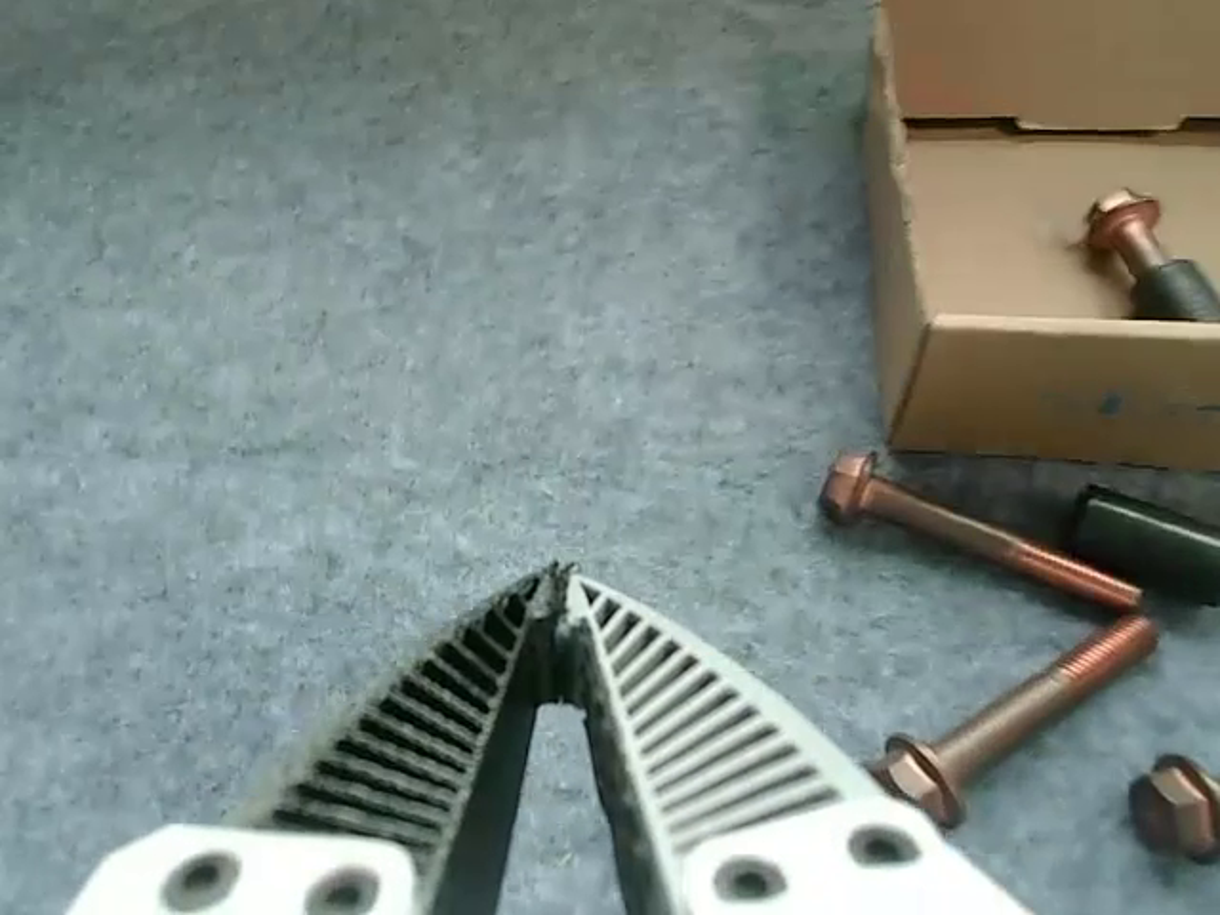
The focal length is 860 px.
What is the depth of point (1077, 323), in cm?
19.0
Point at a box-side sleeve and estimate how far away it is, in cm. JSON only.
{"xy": [1144, 525], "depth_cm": 19.8}
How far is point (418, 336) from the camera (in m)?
0.268
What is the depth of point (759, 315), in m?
0.261
